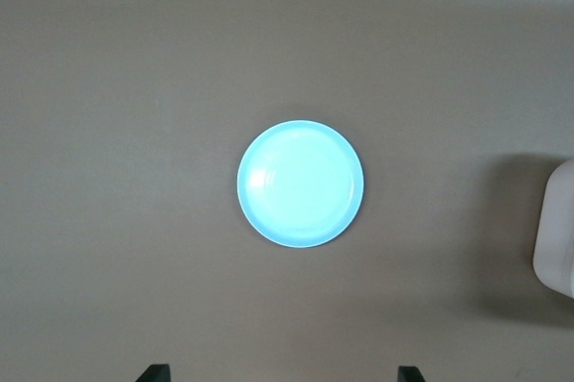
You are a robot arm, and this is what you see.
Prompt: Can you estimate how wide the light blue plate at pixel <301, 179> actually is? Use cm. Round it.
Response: ~18cm

